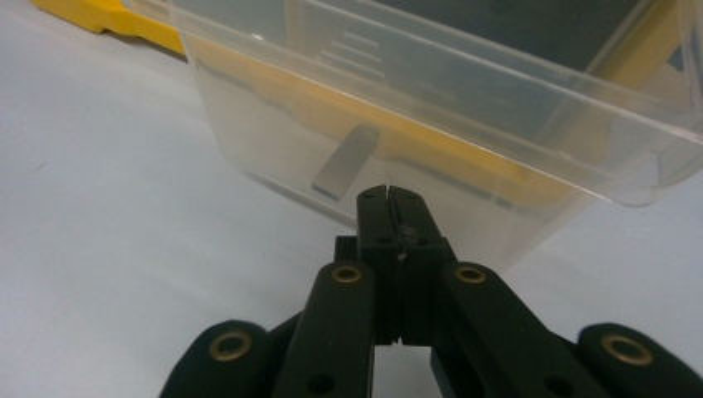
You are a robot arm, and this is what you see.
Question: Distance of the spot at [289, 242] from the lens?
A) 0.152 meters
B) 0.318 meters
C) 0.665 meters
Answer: A

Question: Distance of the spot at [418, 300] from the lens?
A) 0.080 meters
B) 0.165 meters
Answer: A

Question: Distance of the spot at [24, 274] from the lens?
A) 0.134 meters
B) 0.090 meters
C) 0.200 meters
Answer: A

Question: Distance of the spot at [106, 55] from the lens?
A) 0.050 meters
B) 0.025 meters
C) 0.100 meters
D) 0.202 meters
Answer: D

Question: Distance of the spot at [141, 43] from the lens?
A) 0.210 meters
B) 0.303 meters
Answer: A

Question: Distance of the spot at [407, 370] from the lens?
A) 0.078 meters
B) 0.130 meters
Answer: B

